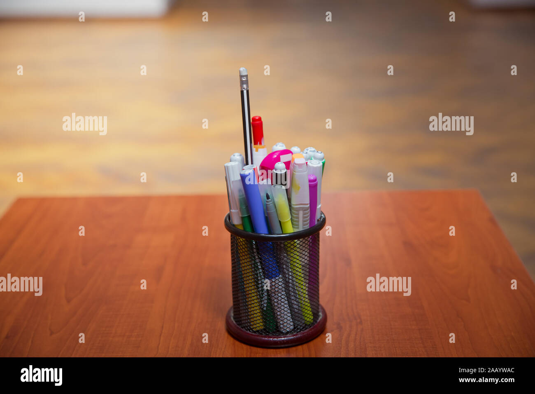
Q1. What's the depth of the wire mesh cup in this frame?
(A) 81 cm
(B) 196 cm
(C) 126 cm
(D) 52 cm
A1. (A) 81 cm

Q2. What's the depth of the blue marker @ x=265, y=249 in this frame?
(A) 375 cm
(B) 174 cm
(C) 81 cm
A2. (C) 81 cm

Q3. What's the depth of the black and white striped pencil in this frame?
(A) 52 cm
(B) 80 cm
A3. (B) 80 cm

Q4. What's the depth of the felt tip marker @ x=300, y=196 in this frame?
(A) 54 cm
(B) 78 cm
(C) 37 cm
A4. (B) 78 cm

Q5. What's the depth of the yellow marker @ x=290, y=251 in this frame?
(A) 81 cm
(B) 43 cm
A5. (A) 81 cm

Q6. How far is the blue marker @ x=265, y=249 to the felt tip marker @ x=300, y=196?
(A) 6 cm
(B) 13 cm
A6. (A) 6 cm

